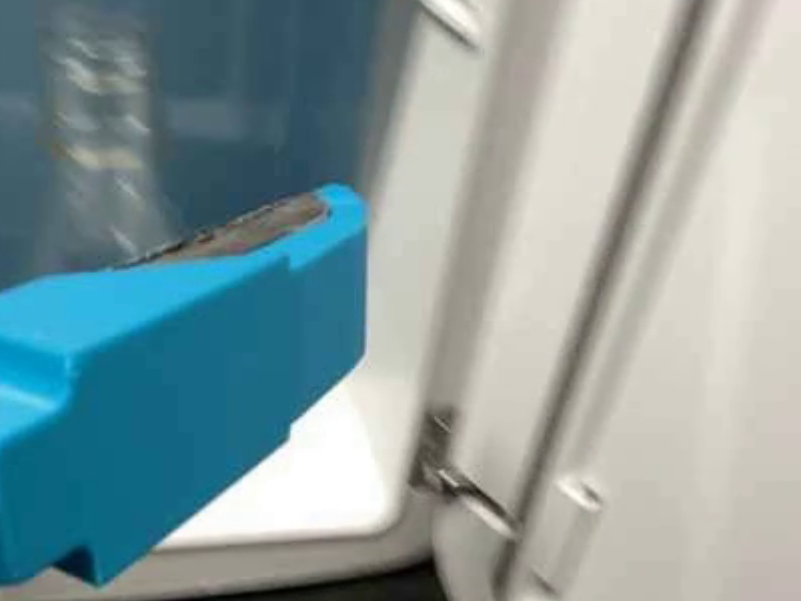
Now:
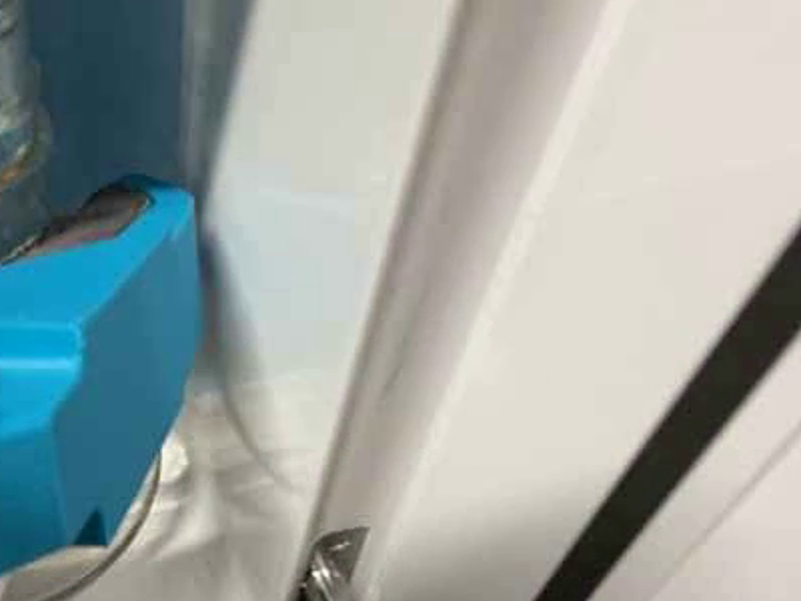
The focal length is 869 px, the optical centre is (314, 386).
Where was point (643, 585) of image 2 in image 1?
[604, 382]
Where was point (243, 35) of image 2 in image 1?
[400, 116]
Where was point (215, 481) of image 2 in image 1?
[364, 414]
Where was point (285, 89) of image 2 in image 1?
[420, 137]
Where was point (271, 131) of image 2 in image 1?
[412, 163]
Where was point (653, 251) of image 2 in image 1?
[589, 180]
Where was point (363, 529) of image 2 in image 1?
[456, 415]
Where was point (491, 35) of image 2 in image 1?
[512, 86]
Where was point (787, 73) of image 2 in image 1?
[629, 86]
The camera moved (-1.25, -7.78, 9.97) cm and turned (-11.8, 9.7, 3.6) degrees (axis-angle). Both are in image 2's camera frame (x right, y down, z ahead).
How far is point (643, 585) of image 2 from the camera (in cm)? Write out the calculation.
Same point in image 1: (604, 382)
Lens distortion: small
With the camera's turn undone = (604, 382) rotated by (11.8, -9.7, -3.6) degrees = (446, 190)
Parallax in y = 190 - 585 = -395 px
Pixels from centre = 190 - 386 = -196 px
Depth = (focal length · move down - pixels from centre · move ahead) / parallax = (869 · (-7.78) - (-196) · 9.97) / (-395) = (-6760.82 - (-1954.12)) / (-395) = -4806.7 / (-395) = 12.2 cm
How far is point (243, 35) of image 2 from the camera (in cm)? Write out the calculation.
Same point in image 1: (400, 116)
Lens distortion: small
With the camera's turn undone = (400, 116) rotated by (11.8, -9.7, -3.6) degrees = (228, -97)
Parallax in y = -97 - 35 = -132 px
Pixels from centre = -97 - 386 = -483 px
Depth = (focal length · move down - pixels from centre · move ahead) / parallax = (869 · (-7.78) - (-483) · 9.97) / (-132) = (-6760.82 - (-4815.51)) / (-132) = -1945.31 / (-132) = 14.7 cm
